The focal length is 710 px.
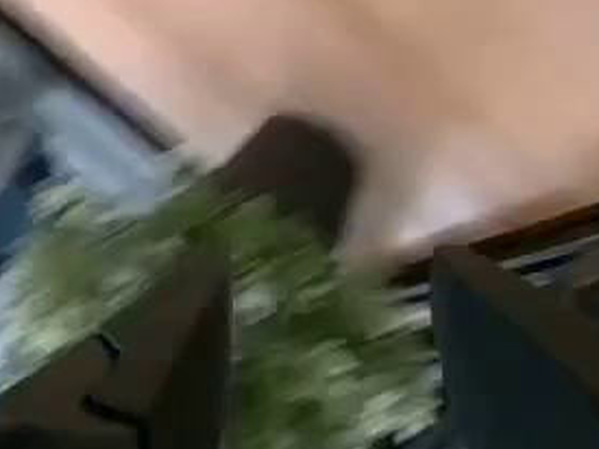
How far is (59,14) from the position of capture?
1.205 feet

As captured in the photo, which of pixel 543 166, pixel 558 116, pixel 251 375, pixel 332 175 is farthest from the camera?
pixel 332 175

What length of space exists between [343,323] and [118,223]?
86 millimetres

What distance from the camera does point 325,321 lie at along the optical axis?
24.1cm

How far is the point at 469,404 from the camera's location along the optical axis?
0.094 m

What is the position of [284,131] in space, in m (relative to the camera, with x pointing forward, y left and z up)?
(0.356, 0.008, 0.047)

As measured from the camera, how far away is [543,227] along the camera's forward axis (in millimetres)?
336

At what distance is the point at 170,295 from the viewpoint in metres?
0.086

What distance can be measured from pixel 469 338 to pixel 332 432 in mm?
159

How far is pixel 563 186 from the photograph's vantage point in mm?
313

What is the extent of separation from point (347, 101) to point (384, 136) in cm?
2.5

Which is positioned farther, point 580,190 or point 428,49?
point 580,190

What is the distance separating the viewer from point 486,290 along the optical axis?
0.089 m

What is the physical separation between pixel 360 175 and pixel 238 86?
7.7 cm

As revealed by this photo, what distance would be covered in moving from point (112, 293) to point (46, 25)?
20.3cm

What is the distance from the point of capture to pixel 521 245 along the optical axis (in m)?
0.340

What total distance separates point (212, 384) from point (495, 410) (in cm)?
3.4

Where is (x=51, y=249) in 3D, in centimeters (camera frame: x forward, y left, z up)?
(25.3, 9.0, -0.9)

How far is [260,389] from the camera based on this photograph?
0.765 feet

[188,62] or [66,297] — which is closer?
[66,297]

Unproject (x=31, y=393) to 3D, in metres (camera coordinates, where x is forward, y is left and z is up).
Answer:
(0.064, 0.024, -0.015)

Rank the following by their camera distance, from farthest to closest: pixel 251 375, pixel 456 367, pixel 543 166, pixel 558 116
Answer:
pixel 543 166, pixel 558 116, pixel 251 375, pixel 456 367

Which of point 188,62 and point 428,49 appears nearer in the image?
point 428,49
